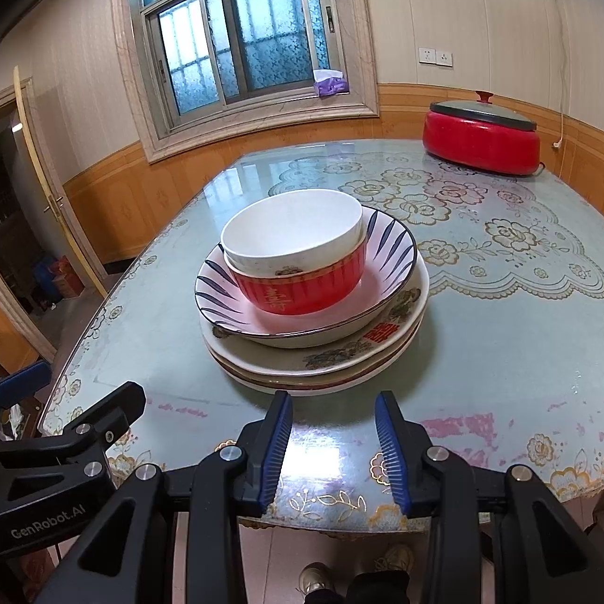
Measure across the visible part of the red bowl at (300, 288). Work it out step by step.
Actual size ≈ 9.2 cm
Opposite edges: (240, 288), (363, 270)
Size in pixels = √((363 − 240)² + (288 − 270)²) = 124 px
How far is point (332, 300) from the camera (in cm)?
20.5
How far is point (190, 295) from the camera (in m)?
0.33
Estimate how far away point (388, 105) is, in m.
1.14
